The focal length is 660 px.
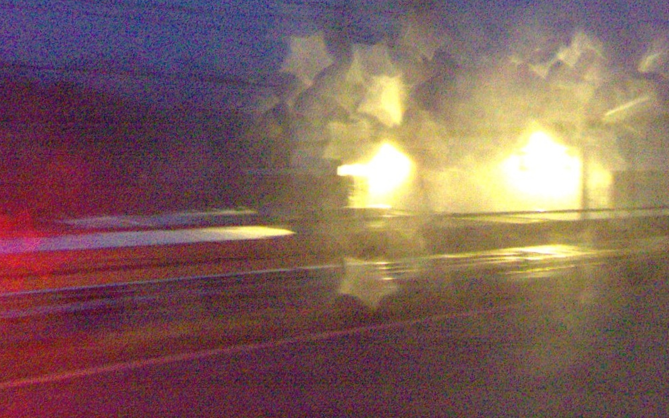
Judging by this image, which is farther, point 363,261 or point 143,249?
point 363,261

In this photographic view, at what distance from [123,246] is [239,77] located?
21.6 ft

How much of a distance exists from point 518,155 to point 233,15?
45.5m

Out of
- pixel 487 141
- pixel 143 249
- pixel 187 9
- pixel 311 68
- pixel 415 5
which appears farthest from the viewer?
pixel 487 141

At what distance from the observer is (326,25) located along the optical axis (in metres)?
12.6

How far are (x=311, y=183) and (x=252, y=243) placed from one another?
72.4 meters

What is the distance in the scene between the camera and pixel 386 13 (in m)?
10.3

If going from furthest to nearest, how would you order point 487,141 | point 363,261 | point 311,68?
point 487,141, point 311,68, point 363,261

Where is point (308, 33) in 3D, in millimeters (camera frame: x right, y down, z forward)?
(-511, -3251, 12583)

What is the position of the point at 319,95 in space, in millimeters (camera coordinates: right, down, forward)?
(-307, -2125, 12822)

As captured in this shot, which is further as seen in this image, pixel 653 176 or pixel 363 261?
pixel 653 176

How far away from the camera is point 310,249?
683 cm

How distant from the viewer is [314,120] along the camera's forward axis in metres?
77.5

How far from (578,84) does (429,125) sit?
42.7 meters

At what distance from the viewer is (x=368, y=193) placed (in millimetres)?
69499

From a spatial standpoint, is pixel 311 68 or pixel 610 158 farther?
pixel 610 158

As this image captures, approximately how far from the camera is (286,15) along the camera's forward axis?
1245 centimetres

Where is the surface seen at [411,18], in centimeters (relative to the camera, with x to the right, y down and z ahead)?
(121, -292, 1053)

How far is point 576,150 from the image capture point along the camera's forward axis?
50.0 m

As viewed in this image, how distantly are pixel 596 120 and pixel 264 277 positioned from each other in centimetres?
4718

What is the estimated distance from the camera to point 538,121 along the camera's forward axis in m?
52.1

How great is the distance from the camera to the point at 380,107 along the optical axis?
6829 centimetres

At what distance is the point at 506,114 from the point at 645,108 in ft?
37.8
